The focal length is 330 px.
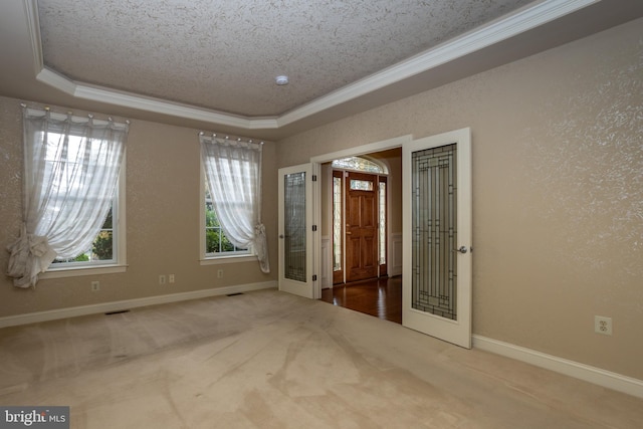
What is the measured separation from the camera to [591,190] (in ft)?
8.56

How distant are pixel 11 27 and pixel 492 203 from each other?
165 inches

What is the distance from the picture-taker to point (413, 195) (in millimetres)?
3764

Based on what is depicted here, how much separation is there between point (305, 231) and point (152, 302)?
2498 millimetres

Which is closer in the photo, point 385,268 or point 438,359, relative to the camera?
point 438,359

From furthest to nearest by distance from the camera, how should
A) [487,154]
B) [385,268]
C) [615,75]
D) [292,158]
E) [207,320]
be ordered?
[385,268] → [292,158] → [207,320] → [487,154] → [615,75]

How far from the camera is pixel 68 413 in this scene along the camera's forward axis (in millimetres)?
2152

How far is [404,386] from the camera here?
249 centimetres

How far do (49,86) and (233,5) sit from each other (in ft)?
8.20

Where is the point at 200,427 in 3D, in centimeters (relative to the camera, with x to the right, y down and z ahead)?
(-73, 129, 201)

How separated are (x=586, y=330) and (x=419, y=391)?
1440mm

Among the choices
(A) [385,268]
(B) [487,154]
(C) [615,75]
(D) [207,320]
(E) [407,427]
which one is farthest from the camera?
(A) [385,268]

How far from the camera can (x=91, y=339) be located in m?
3.48

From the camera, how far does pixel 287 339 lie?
11.3 feet

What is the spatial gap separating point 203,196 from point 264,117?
5.27ft

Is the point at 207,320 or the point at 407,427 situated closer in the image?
the point at 407,427

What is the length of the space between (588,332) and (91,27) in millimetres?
4747

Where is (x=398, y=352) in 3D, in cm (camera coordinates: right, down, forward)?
(73, 130, 314)

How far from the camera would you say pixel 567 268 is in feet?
8.91

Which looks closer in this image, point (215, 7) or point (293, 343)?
point (215, 7)

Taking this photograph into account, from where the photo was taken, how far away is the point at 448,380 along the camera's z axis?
8.49ft

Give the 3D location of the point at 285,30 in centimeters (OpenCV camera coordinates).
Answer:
(-31, -158, 286)

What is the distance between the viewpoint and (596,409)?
7.26 ft
